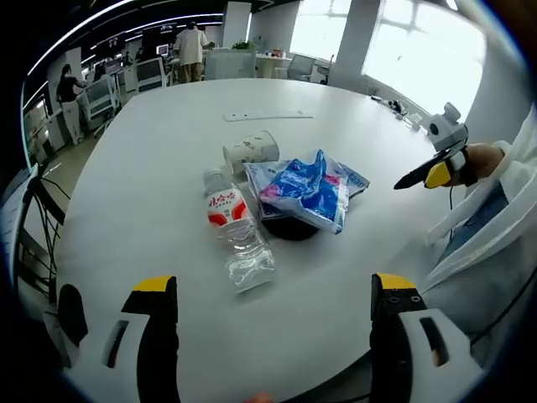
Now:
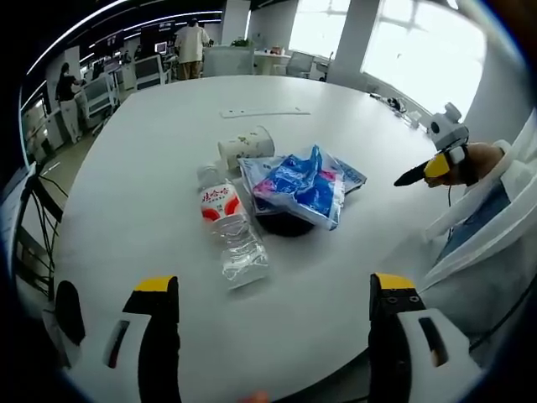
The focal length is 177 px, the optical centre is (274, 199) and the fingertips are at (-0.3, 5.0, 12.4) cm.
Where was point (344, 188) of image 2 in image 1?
[348, 192]
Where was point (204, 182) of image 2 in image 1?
[210, 186]
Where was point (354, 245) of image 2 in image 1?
[358, 248]
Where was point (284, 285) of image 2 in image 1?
[289, 288]
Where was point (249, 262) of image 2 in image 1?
[256, 266]
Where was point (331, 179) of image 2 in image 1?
[335, 183]
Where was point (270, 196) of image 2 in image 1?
[276, 200]
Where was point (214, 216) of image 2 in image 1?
[221, 220]
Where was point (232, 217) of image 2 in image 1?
[239, 222]
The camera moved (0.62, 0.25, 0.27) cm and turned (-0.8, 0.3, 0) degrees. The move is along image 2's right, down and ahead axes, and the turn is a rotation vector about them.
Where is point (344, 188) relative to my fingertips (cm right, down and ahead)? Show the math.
In image 1: (348, 192)
Lens distortion: small
Corrected for the turn = (348, 192) rotated by (0.8, -0.3, 0) degrees = (347, 190)
Parallax in x = 347 - 344 = 3 px, too small to triangulate
Depth ≈ 25.3 cm
Right of the camera ≈ 10.6 cm
Down from the camera ≈ -1.7 cm
Offset = (right, down, depth) - fingertips = (10.6, -1.7, 25.3) - (-0.3, 5.0, 12.4) = (10.9, -6.7, 12.9) cm
Is that point where the fingertips would close? no
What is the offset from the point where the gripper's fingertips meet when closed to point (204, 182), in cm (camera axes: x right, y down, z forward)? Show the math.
In image 1: (210, 186)
Lens distortion: small
Corrected for the turn = (210, 186) rotated by (0.8, -0.3, 0) degrees = (209, 183)
Parallax in x = 209 - 204 = 5 px, too small to triangulate
Depth ≈ 23.2 cm
Right of the camera ≈ -9.7 cm
Down from the camera ≈ -2.4 cm
Offset = (right, down, depth) - fingertips = (-9.7, -2.4, 23.2) - (-0.3, 5.0, 12.4) = (-9.4, -7.4, 10.8) cm
Is that point where the fingertips would close? no
